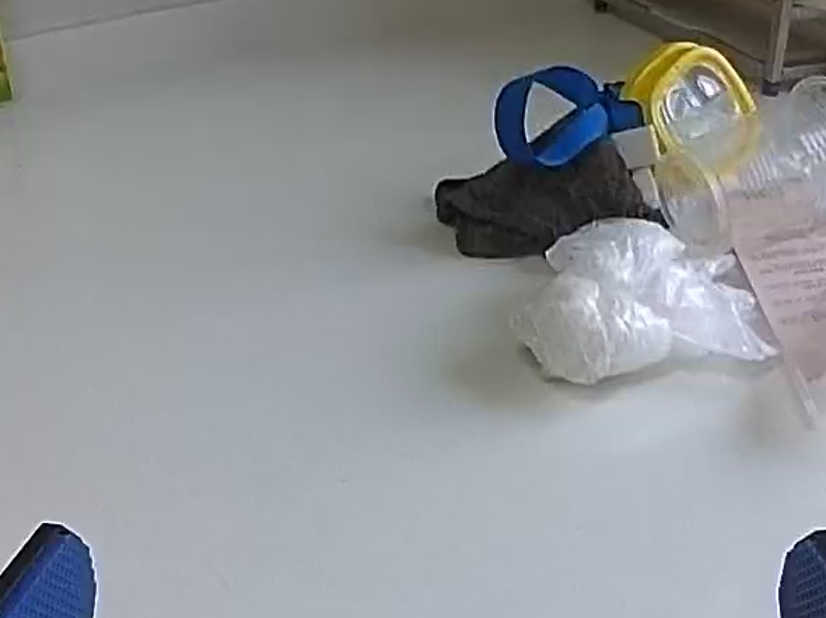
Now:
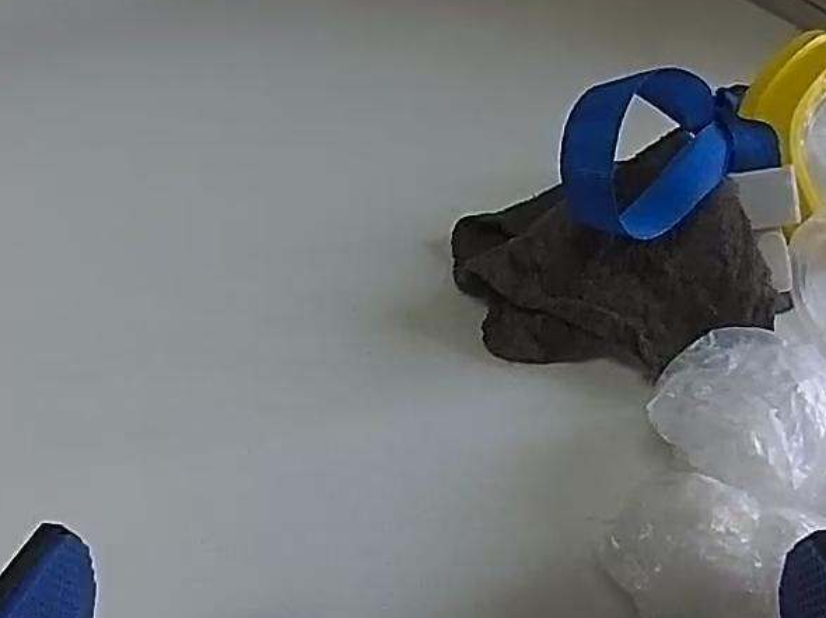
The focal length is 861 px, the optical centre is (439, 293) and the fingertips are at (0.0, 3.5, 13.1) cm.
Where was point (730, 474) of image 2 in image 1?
[584, 273]
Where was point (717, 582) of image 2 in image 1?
[573, 326]
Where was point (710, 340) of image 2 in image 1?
[592, 223]
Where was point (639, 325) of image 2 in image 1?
[554, 226]
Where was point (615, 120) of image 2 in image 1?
[523, 95]
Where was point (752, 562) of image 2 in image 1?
[594, 315]
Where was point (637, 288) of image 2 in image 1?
[552, 204]
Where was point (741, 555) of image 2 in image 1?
[587, 310]
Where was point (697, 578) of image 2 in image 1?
[561, 325]
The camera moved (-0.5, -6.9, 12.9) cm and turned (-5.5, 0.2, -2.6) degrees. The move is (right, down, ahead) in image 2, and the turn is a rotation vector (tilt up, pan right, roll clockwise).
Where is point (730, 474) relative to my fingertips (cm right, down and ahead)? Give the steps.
Same point in image 1: (584, 273)
Lens distortion: large, but it has little effect on this depth
With the camera's turn undone = (584, 273) rotated by (5.5, -0.2, 2.6) degrees = (584, 197)
Parallax in y = 197 - 474 = -277 px
Pixels from centre = 197 - 293 = -96 px
Depth = (focal length · move down - pixels from centre · move ahead) / parallax = (861 · (-6.9) - (-96) · 12.9) / (-277) = (-5940.9 - (-1238.4)) / (-277) = -4702.5 / (-277) = 17.0 cm
Right of the camera ≈ 6.1 cm
Down from the camera ≈ 3.8 cm
From the fingertips = (right, down, depth) - fingertips = (6.1, 3.8, 17.0) - (0.0, 3.5, 13.1) = (6.1, 0.3, 3.9) cm
Is that point where the fingertips would close? no
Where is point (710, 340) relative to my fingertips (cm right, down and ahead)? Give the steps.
Same point in image 1: (592, 223)
Lens distortion: small
With the camera's turn undone = (592, 223) rotated by (5.5, -0.2, 2.6) degrees = (596, 146)
Parallax in y = 146 - 340 = -194 px
Pixels from centre = 146 - 293 = -147 px
Depth = (focal length · move down - pixels from centre · move ahead) / parallax = (861 · (-6.9) - (-147) · 12.9) / (-194) = (-5940.9 - (-1896.3)) / (-194) = -4044.6 / (-194) = 20.8 cm
Right of the camera ≈ 6.8 cm
Down from the camera ≈ 1.2 cm
From the fingertips = (right, down, depth) - fingertips = (6.8, 1.2, 20.8) - (0.0, 3.5, 13.1) = (6.8, -2.3, 7.7) cm
Is that point where the fingertips would close? no
